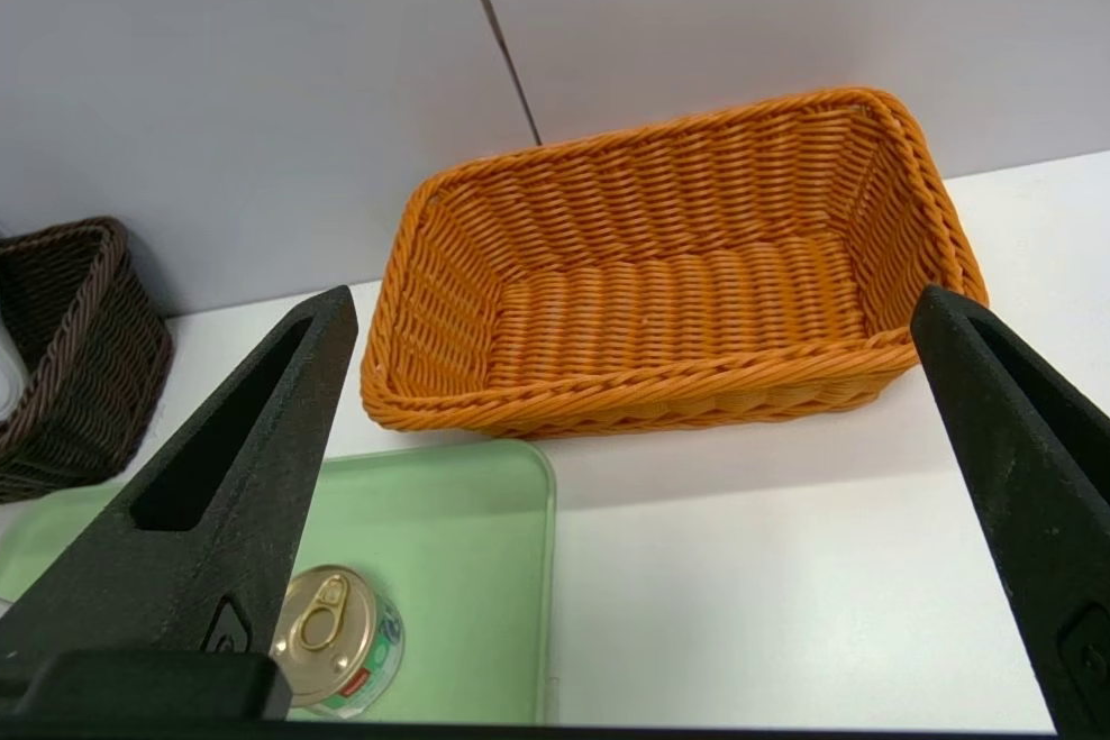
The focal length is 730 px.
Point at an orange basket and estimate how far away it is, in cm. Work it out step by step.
Location: (660, 275)
Edge pixels: (637, 129), (688, 427)
Size in pixels = sqrt((688 - 637)**2 + (427 - 129)**2) = 302 px
Real size ~ 18.2 cm
Distance from the camera = focal length * real size / size in pixels = 730 * 18.2 / 302 = 44.0 cm
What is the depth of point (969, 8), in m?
0.391
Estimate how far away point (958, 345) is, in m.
0.100
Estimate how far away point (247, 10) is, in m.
0.403
